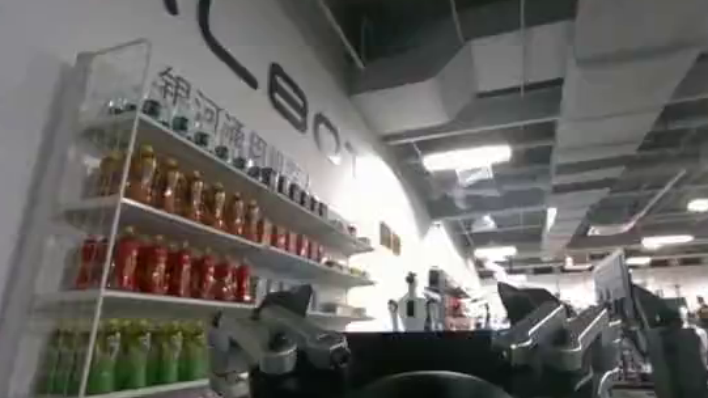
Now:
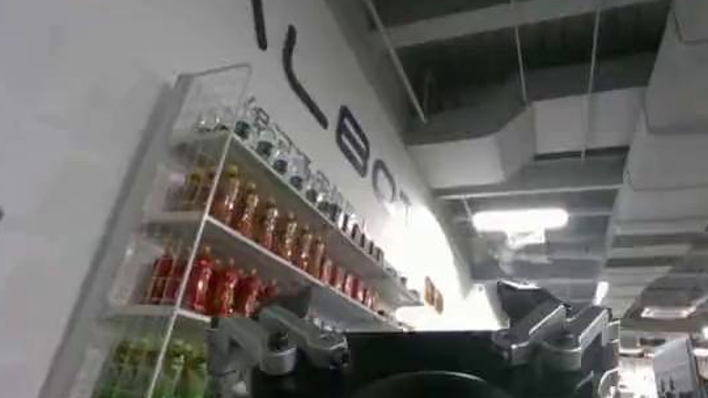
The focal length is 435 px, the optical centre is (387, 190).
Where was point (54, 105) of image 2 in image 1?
out of view
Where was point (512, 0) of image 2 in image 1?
out of view
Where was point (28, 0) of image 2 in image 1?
out of view
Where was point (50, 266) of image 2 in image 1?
out of view
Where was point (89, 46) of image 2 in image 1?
out of view
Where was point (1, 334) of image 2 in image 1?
out of view
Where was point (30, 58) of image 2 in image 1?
out of view
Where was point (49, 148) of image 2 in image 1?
out of view
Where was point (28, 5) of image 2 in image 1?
out of view
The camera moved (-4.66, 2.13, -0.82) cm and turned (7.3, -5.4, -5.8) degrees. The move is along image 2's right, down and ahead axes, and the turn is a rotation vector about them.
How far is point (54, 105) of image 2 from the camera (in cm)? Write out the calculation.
Match in image 1: out of view, so can't triangulate
Depth: about 56.2 cm
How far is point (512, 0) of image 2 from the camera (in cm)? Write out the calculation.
Match in image 1: out of view, so can't triangulate
Depth: about 132.4 cm
